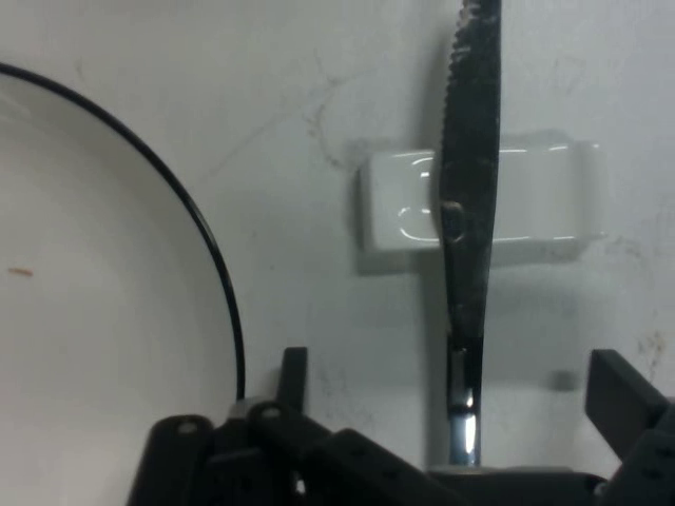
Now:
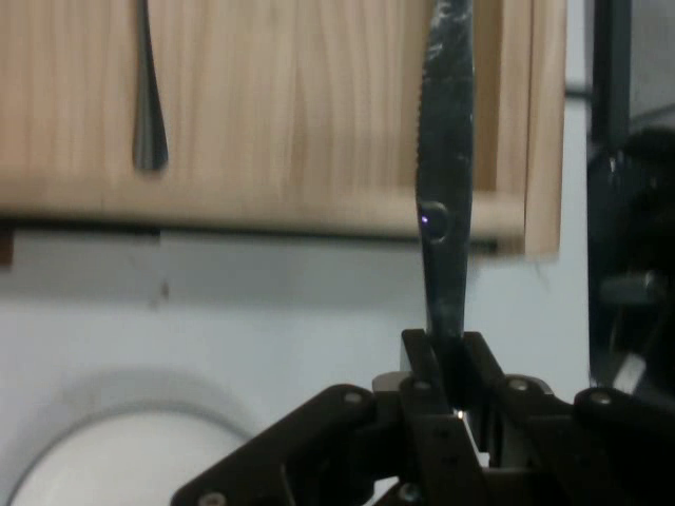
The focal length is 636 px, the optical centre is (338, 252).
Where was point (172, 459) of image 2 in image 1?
out of view
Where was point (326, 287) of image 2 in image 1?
out of view
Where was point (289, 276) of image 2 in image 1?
out of view
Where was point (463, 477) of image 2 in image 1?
on the gripper
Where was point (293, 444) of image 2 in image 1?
on the gripper
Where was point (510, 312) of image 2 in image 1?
out of view
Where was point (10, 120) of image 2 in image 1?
out of view
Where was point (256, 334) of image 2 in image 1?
out of view
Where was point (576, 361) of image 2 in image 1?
out of view
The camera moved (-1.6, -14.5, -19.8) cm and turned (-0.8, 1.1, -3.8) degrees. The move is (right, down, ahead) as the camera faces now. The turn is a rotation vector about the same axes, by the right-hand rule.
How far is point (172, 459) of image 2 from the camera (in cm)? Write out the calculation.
Match in image 1: out of view, so can't triangulate
Depth by eye ≈ 39.0 cm
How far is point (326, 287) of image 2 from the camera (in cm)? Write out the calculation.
Match in image 1: out of view, so can't triangulate
Depth by eye ≈ 40.5 cm
